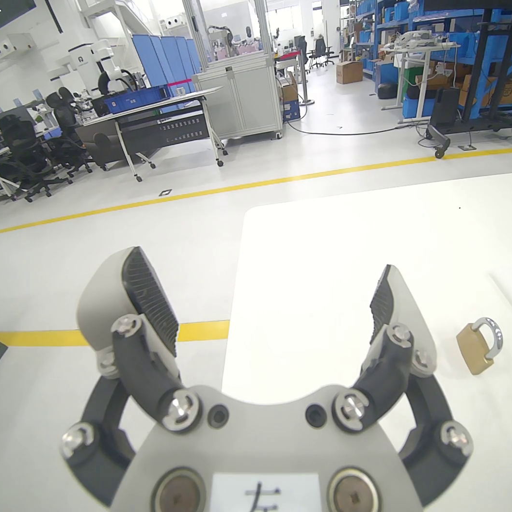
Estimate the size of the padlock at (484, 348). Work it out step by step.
True size ≈ 4.4 cm
Endpoints: (471, 323), (492, 364)
Size in the image = sqrt((492 - 471)^2 + (364 - 323)^2) = 46 px
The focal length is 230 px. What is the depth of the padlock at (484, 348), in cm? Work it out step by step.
Depth = focal length * true size / size in the image = 230 * 4.4 / 46 = 22.0 cm
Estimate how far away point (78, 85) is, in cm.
311.5
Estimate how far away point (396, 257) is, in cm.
36.1
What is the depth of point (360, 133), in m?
2.628
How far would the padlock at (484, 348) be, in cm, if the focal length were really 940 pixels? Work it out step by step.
Depth = focal length * true size / size in the image = 940 * 4.4 / 46 = 89.9 cm
